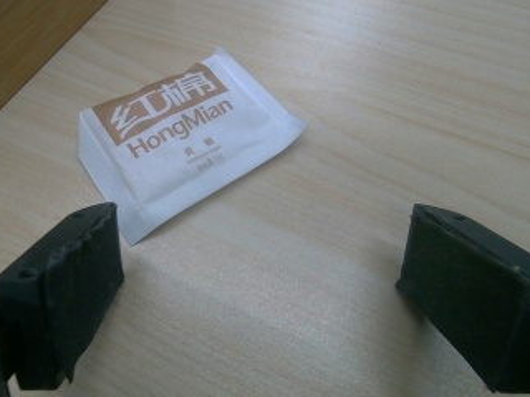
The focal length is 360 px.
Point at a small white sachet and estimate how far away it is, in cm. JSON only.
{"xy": [187, 136], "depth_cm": 11.9}
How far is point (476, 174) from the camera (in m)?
0.12
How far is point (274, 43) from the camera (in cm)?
15.4
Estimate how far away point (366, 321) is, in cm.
10.0
